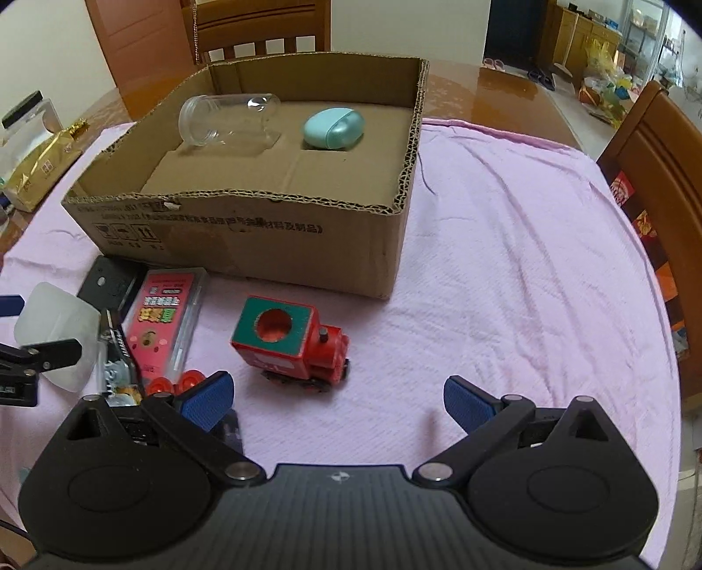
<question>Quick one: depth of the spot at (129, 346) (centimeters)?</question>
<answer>17.7 centimeters.</answer>
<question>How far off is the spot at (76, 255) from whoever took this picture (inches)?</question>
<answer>9.8 inches.</answer>
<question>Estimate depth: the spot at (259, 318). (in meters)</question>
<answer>0.144 meters.</answer>
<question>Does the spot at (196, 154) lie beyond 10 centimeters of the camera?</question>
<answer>Yep.</answer>
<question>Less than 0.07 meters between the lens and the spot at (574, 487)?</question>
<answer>Yep.</answer>
